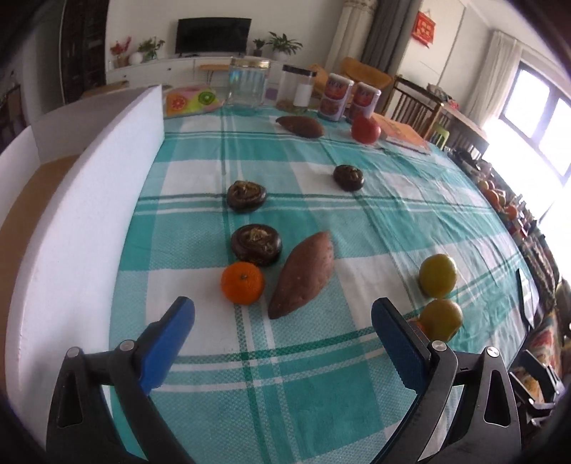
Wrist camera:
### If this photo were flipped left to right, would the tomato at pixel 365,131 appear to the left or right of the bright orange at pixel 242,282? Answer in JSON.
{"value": "left"}

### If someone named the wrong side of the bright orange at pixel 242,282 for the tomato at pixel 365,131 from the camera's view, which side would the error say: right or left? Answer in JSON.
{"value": "left"}

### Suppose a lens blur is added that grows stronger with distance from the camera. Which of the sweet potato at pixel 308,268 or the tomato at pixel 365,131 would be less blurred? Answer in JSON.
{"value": "the sweet potato"}

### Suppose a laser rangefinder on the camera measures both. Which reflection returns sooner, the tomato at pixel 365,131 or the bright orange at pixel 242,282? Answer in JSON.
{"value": "the bright orange"}

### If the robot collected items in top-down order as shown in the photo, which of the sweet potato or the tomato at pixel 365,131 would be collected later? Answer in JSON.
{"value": "the sweet potato"}

